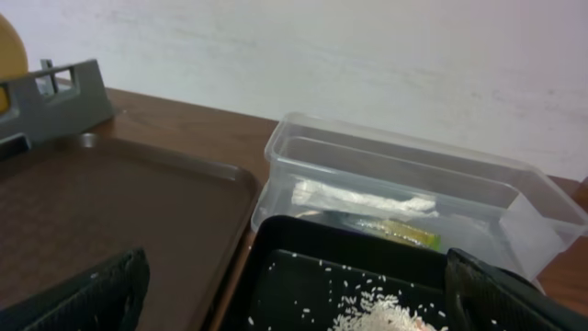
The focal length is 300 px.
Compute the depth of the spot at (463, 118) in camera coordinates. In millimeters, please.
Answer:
581
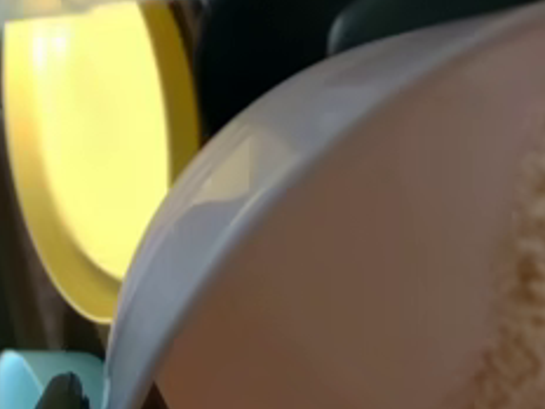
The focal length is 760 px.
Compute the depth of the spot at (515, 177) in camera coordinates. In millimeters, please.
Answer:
136
